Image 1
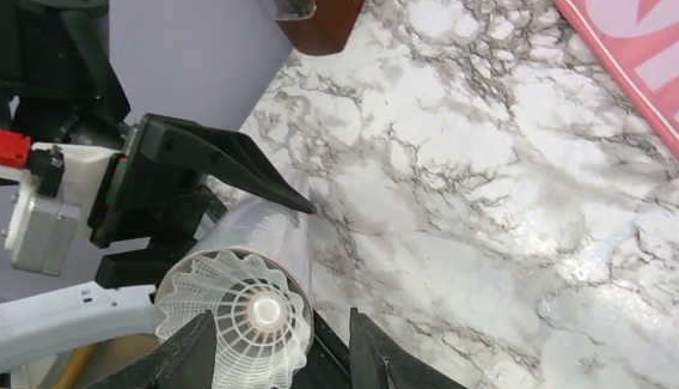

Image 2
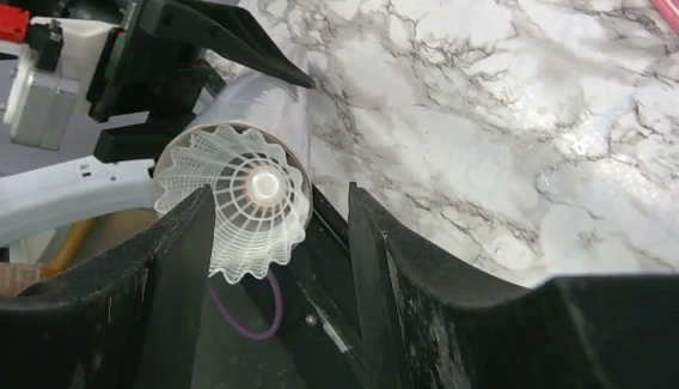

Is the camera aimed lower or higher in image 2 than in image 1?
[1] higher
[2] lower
2

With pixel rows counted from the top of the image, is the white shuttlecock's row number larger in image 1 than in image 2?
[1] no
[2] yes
2

